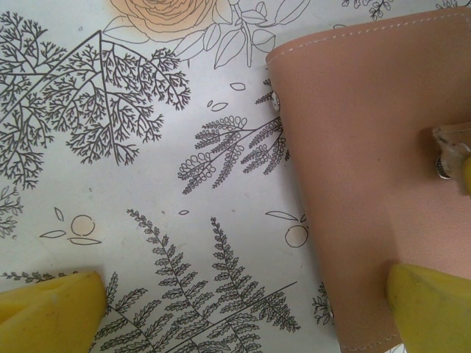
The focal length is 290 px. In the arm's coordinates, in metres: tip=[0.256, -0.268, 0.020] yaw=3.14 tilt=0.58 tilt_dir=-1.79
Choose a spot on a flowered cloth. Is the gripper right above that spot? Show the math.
Flowered cloth: pixel (148, 184)
Going straight down, the gripper lands at: (241, 277)
Offset right in the picture ≈ -0.032 m
Offset up in the picture ≈ 0.033 m
Picture right, in the arm's axes = (cos(yaw), sin(yaw)) = (cos(3.14), sin(3.14)) = (-1.000, 0.002)
Picture up, in the arm's axes = (-sin(yaw), cos(yaw)) = (-0.002, -1.000)
Move = offset right × picture right + offset up × picture up = -0.032 × (-1.000, 0.002) + 0.033 × (-0.002, -1.000) = (0.032, -0.033) m
New position = tip + move = (0.256, -0.268) + (0.032, -0.033) = (0.288, -0.301) m
Distance to move = √(0.032² + (-0.033)²) = 0.046 m
Lined up (within 0.02 m)? 0.046 ≥ 0.02, so no
